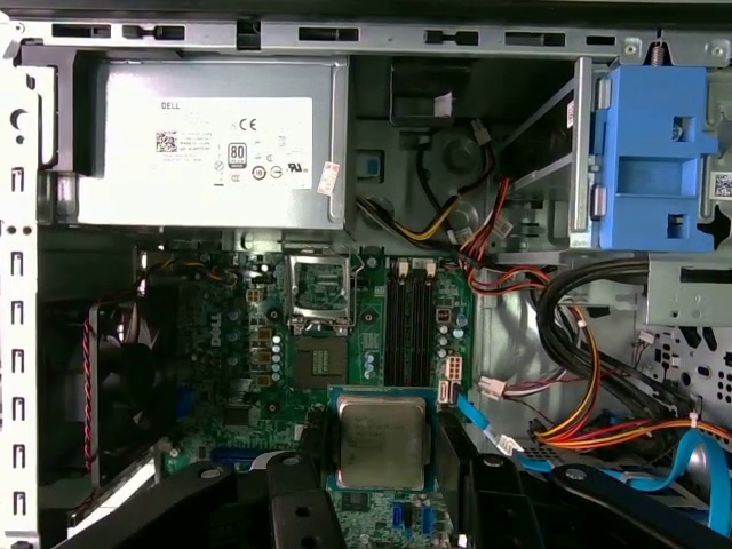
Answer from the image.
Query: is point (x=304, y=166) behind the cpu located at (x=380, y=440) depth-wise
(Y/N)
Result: Y
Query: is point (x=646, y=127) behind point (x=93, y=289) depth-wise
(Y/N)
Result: N
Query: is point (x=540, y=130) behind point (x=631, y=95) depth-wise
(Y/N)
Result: Y
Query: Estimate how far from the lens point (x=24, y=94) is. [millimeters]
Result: Roughly 200 millimeters from the viewpoint.
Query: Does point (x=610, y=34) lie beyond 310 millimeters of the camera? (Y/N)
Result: N
